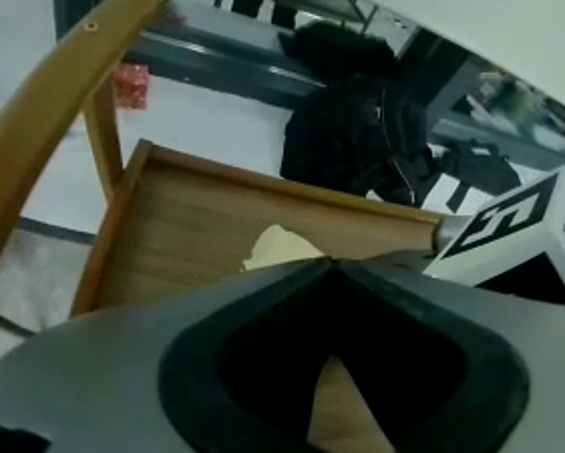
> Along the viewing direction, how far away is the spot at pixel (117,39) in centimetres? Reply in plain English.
12 cm.
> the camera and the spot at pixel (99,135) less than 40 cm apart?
Yep
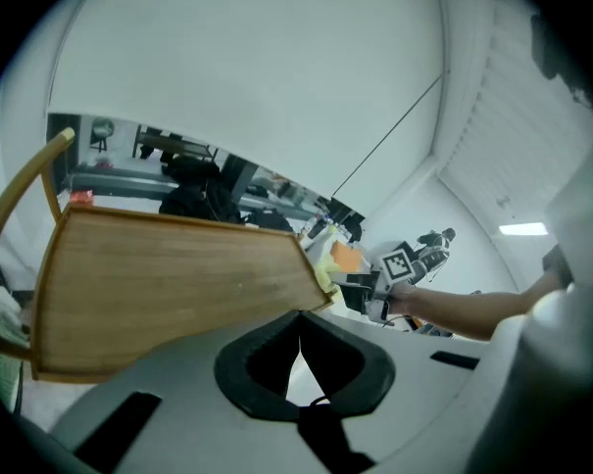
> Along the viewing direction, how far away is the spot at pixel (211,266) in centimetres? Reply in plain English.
28 cm.
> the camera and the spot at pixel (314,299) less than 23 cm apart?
Nope
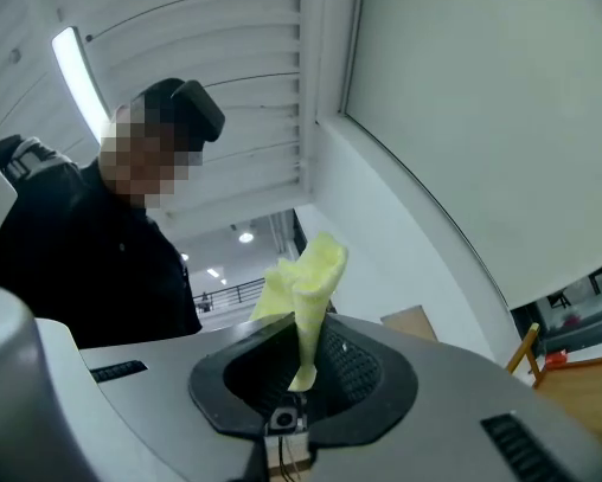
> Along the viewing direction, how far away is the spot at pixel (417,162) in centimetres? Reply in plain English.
86 cm.
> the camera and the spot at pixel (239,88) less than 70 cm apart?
Nope
